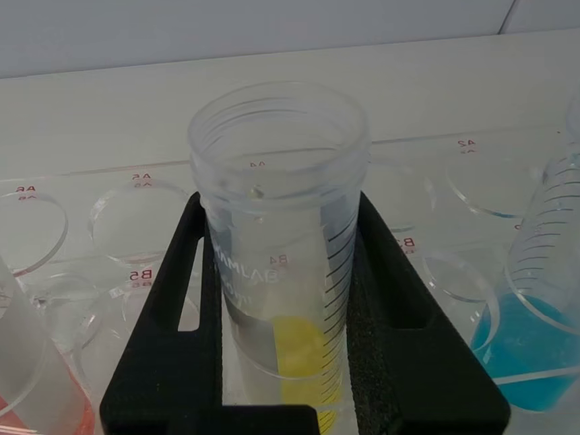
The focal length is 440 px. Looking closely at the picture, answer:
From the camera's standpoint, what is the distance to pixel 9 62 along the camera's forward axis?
26.2 cm

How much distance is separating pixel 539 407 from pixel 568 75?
225 millimetres

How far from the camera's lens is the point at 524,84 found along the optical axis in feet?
0.958

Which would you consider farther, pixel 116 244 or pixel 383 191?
pixel 383 191

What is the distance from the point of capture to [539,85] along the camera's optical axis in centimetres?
29.3

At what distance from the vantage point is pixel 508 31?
0.330 meters

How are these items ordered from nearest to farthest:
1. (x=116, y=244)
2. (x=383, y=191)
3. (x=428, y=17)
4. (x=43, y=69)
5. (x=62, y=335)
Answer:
(x=62, y=335), (x=116, y=244), (x=383, y=191), (x=43, y=69), (x=428, y=17)

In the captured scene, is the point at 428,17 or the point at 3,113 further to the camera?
the point at 428,17

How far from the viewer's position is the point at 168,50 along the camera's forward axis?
28.1 centimetres

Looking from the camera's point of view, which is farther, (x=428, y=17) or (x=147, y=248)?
(x=428, y=17)

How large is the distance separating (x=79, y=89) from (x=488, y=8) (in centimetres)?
28.1

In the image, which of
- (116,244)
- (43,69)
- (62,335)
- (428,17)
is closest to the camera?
(62,335)

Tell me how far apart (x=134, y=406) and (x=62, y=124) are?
236 millimetres

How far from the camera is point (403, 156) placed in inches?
9.91

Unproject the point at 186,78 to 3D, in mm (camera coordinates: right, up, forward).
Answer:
(-69, 93, 282)

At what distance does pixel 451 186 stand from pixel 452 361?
0.596 ft

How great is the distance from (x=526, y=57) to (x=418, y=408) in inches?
12.31

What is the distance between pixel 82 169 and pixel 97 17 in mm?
97

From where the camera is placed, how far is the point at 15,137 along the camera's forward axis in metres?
0.242

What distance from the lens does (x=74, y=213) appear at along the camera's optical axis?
216 mm

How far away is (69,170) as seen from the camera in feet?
0.758

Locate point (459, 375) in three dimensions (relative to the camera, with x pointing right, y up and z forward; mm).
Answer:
(26, -25, 72)

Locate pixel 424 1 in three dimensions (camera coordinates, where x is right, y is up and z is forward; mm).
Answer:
(87, 141, 292)
